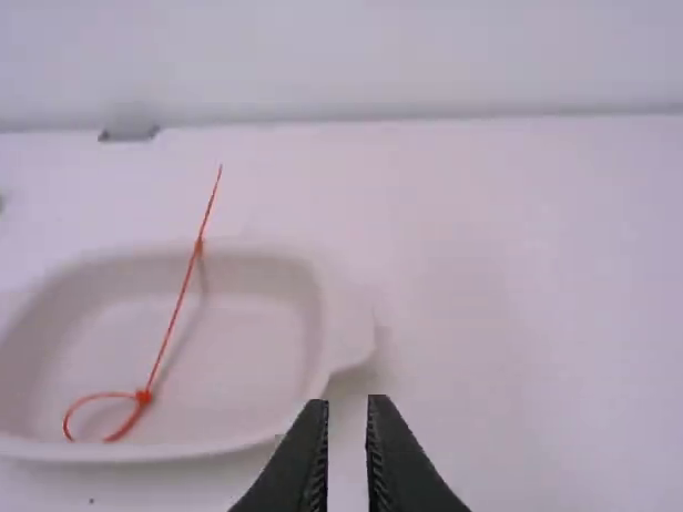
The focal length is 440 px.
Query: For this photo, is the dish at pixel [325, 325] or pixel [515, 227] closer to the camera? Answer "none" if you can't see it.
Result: dish at pixel [325, 325]
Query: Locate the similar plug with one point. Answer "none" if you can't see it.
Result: none
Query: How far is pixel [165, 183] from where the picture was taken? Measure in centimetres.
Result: 43.1
